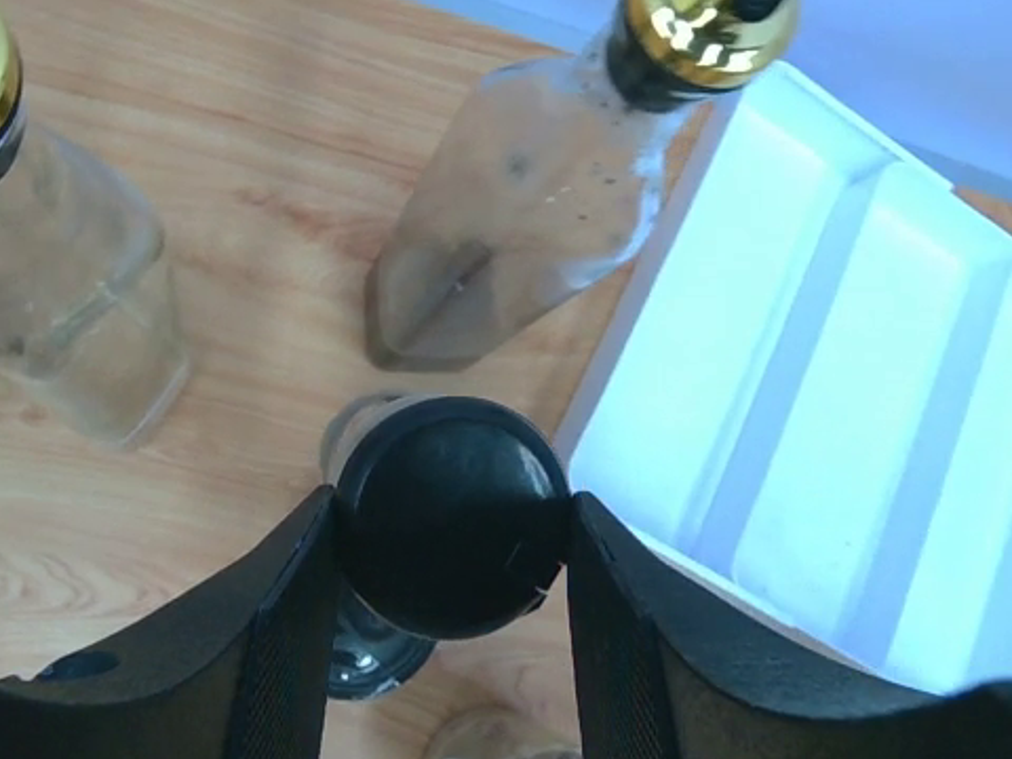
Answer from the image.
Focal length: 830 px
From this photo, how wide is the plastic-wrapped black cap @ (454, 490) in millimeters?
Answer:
37
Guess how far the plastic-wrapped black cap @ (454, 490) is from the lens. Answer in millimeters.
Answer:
135
